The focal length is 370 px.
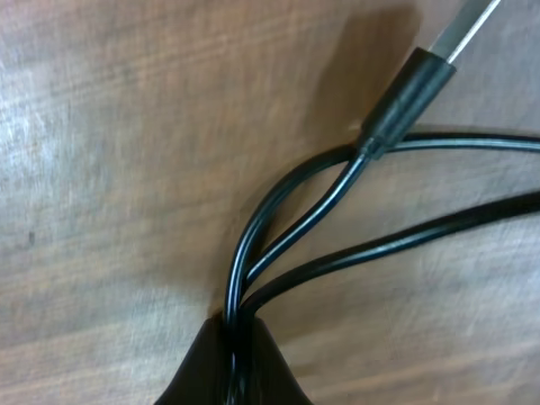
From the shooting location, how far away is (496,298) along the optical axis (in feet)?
0.321

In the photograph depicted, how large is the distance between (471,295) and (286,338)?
48mm

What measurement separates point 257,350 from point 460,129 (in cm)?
6.4

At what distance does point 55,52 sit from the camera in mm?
73

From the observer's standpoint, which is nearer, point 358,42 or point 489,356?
point 358,42

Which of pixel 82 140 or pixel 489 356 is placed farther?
pixel 489 356

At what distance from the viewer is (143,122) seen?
79 millimetres

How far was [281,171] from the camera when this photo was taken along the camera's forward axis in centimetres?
8.4

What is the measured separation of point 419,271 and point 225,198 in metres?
0.051

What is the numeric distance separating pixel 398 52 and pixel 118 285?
8.5 cm

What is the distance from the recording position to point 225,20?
0.242ft

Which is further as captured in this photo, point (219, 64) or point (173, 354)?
point (173, 354)

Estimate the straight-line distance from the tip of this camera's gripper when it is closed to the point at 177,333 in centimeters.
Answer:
1.6

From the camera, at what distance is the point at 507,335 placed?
102mm

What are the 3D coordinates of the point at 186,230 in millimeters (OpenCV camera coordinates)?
(-20, 7, 87)

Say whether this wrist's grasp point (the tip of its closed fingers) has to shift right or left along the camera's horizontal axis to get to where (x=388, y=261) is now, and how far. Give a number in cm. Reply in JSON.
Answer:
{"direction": "right", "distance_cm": 3.8}

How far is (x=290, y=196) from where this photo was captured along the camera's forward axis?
0.086 m

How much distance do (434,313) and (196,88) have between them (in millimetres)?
82

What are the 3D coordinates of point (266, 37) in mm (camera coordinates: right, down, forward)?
(-1, -34, 75)

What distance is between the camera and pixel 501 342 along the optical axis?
0.335ft

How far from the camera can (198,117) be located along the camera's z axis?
79 mm

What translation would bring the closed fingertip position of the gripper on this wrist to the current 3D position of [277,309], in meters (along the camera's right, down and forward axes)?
(0.011, -0.007, 0.001)

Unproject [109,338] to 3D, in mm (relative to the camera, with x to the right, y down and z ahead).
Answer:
(-43, 37, 95)
